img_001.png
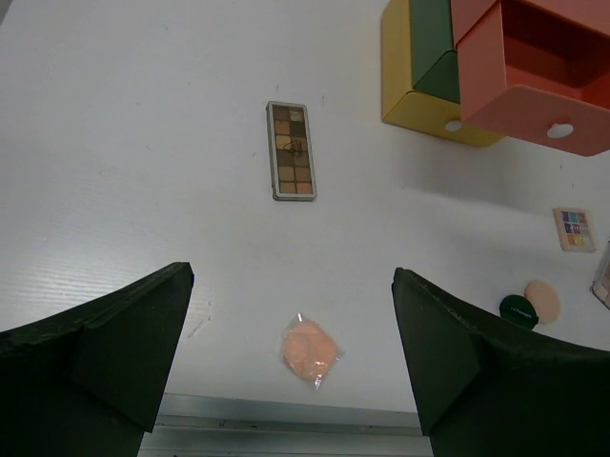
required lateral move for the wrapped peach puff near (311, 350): right
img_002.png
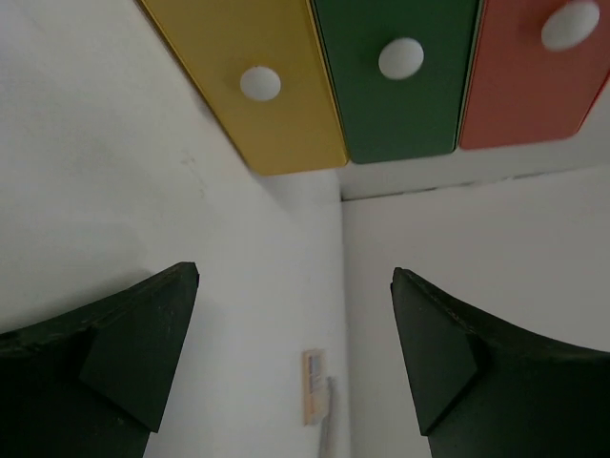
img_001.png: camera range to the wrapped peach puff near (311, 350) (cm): 39.7
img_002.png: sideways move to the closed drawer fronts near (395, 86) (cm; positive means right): 5.5
